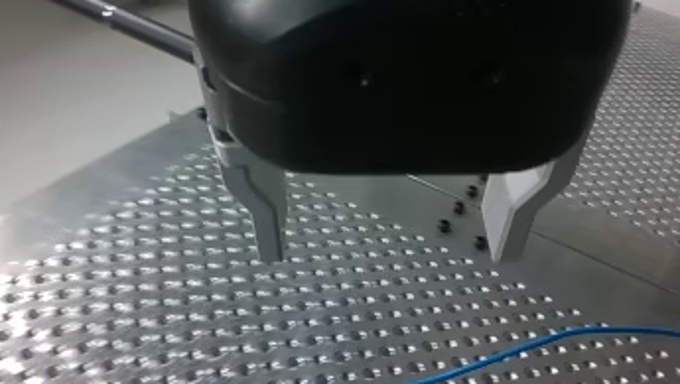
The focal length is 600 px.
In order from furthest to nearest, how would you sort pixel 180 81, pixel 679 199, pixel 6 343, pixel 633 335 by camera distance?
pixel 180 81 → pixel 679 199 → pixel 633 335 → pixel 6 343

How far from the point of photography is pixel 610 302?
421 mm

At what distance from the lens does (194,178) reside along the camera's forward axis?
0.467m

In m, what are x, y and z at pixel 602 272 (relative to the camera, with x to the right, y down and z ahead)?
(0.196, 0.061, 0.447)

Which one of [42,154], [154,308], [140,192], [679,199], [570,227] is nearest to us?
[154,308]

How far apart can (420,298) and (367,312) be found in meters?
0.041

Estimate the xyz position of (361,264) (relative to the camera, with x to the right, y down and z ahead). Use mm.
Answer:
(15, 51, 417)

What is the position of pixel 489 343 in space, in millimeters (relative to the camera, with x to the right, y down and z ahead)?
(95, 96, 375)

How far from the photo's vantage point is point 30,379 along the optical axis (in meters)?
0.310

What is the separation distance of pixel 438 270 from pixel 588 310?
0.347 ft

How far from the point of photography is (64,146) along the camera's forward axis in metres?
1.666

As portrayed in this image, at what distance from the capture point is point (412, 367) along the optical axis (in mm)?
351

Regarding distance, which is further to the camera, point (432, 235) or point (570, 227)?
point (570, 227)

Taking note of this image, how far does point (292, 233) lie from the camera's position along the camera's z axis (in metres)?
0.433

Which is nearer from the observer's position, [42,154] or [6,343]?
[6,343]

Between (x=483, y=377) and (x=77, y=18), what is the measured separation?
7.488ft

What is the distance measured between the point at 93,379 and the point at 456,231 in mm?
274

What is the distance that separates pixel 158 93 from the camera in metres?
1.927

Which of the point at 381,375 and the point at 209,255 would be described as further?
the point at 209,255

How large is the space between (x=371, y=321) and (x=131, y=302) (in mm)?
148

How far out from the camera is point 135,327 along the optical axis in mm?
345

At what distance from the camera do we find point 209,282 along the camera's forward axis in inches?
15.09

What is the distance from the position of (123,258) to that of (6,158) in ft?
4.631
